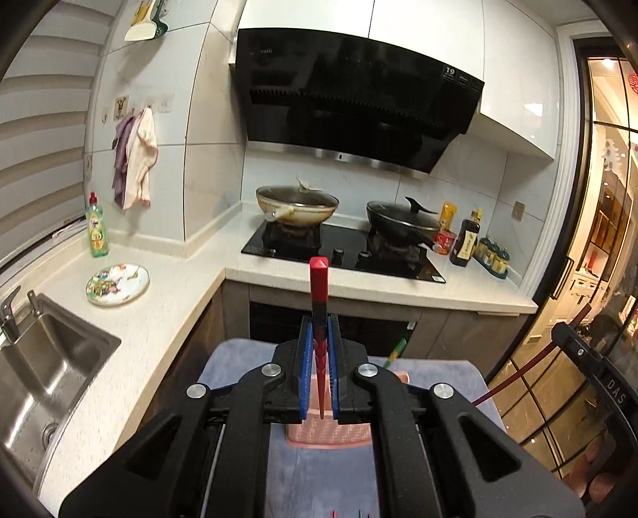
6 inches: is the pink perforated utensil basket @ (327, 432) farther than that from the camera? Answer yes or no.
Yes.
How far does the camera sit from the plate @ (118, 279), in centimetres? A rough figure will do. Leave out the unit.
51
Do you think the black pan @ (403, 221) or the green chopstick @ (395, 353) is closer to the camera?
green chopstick
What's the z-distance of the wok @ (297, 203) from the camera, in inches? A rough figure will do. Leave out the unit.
32
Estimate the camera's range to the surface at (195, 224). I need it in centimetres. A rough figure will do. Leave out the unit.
75
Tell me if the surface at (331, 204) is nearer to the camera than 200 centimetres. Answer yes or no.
Yes.
